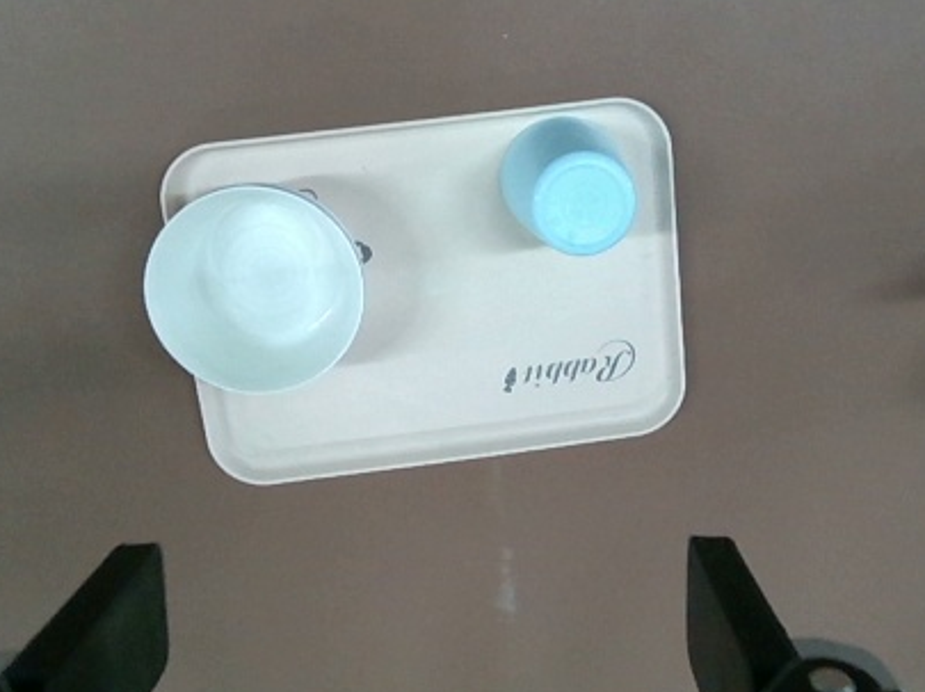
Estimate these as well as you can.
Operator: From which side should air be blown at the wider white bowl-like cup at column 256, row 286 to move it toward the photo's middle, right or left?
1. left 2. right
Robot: 1.
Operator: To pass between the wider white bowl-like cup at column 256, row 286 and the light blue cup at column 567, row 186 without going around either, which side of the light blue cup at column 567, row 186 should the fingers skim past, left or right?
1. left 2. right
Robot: 1.
